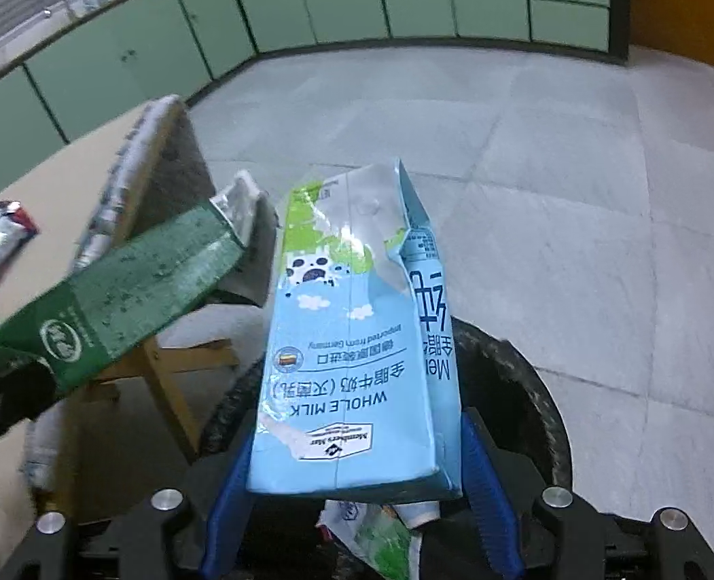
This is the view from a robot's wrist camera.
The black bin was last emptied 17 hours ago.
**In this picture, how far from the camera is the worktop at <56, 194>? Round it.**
Seen from the camera, the worktop at <56, 194> lies at a depth of 37 cm.

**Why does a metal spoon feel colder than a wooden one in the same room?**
Metal conducts heat away from your hand faster than wood does.

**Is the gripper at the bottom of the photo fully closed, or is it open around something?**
Open around a carton

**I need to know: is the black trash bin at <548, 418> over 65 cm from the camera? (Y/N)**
N

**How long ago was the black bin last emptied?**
17 hours ago

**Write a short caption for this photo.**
Gripper holding a carton over a bin

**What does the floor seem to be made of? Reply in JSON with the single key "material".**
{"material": "tile"}

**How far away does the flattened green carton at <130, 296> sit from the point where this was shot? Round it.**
The distance between the lens and the flattened green carton at <130, 296> is 13 cm.

